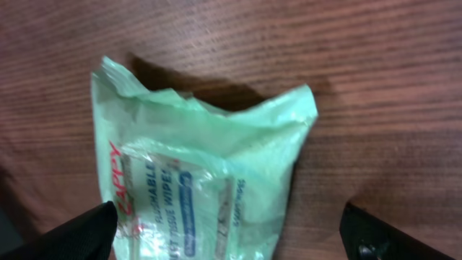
Q: From the wrist camera view, is the pale green packet on the gripper's left side? Answer yes or no.
A: Yes.
Q: Check the wrist cam and decide if the hand goes up or down to aim at the pale green packet.
A: Direction: up.
Q: depth of the pale green packet
A: Estimated at 7.9 cm.
